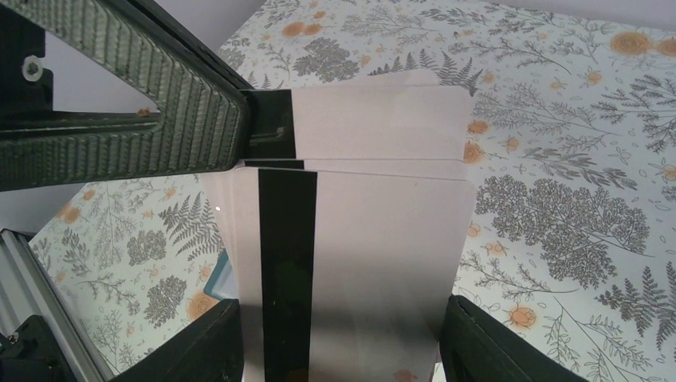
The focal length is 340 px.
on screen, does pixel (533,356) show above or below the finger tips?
Below
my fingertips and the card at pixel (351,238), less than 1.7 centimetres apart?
No
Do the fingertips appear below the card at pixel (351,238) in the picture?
Yes
